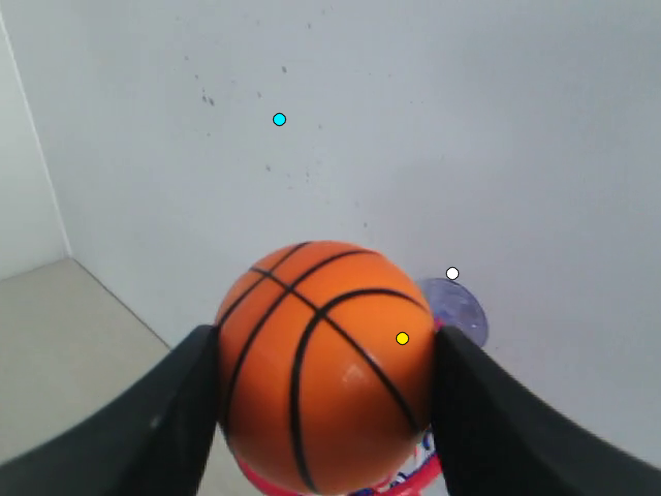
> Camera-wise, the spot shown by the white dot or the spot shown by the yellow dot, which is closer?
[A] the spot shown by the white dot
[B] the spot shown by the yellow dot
[B]
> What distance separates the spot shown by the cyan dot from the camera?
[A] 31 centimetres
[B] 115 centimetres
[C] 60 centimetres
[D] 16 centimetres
[A]
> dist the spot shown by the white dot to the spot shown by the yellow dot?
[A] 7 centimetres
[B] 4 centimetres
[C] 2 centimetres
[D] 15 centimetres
[D]
